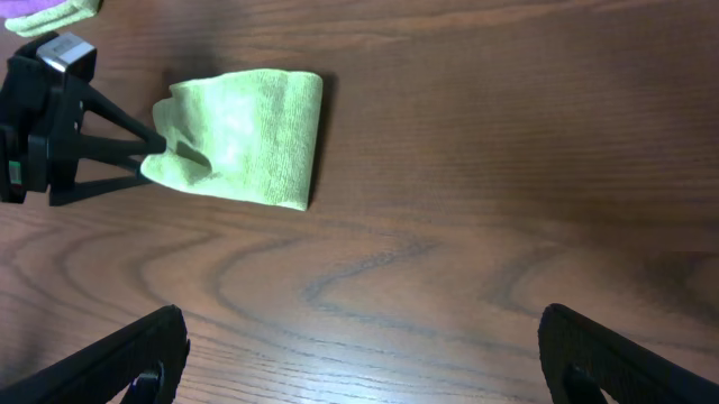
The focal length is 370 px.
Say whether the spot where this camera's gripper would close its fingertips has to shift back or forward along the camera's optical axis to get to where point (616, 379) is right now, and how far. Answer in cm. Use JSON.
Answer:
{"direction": "back", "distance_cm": 2.9}

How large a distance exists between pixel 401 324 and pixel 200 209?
21.4cm

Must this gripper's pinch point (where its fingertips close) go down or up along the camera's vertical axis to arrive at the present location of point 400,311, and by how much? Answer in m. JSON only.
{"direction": "down", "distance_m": 0.045}

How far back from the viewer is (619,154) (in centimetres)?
23.9

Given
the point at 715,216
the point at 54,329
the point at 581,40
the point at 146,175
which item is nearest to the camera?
the point at 715,216

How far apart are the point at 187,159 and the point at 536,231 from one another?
28.3 cm

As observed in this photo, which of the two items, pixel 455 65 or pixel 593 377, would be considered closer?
pixel 593 377

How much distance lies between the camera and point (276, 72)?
30.2cm

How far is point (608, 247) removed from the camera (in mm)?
228

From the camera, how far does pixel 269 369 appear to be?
0.281 meters

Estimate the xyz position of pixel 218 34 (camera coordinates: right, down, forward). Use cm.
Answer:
(-15.1, -18.2, 39.7)

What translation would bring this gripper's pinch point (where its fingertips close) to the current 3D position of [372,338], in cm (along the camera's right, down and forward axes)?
(1.2, 6.5, 16.7)

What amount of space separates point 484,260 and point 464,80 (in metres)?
0.143

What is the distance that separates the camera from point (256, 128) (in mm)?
296

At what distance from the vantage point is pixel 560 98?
0.858 ft

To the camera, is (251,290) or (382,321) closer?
(382,321)

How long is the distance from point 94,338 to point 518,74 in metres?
0.444

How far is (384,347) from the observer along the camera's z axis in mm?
257

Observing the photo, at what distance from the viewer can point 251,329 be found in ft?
0.967

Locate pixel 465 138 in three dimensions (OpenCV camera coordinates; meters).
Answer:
(0.083, -0.047, 0.277)

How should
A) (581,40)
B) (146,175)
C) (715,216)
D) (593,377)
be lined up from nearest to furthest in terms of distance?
(593,377) < (715,216) < (581,40) < (146,175)

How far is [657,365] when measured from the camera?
63 millimetres

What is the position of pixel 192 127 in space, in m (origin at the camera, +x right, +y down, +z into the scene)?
(-0.148, -0.066, 0.328)

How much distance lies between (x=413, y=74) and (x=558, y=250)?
17.6 cm

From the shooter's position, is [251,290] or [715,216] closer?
[715,216]

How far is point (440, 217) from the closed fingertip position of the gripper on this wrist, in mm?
186

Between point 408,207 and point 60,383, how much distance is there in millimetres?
237
